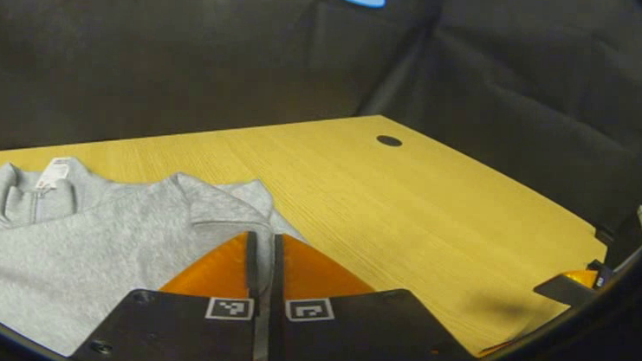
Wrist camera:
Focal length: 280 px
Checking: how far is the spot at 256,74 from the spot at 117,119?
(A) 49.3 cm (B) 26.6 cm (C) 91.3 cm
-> B
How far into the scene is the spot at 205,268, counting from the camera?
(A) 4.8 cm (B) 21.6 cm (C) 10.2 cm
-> C
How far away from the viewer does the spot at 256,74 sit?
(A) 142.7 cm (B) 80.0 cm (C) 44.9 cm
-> C
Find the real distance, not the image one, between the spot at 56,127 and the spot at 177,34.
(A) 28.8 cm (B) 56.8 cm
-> A
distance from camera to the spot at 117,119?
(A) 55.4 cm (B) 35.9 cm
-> B
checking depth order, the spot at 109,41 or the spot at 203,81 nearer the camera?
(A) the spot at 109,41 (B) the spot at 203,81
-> A
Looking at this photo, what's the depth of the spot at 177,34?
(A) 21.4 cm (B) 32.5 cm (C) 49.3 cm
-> B
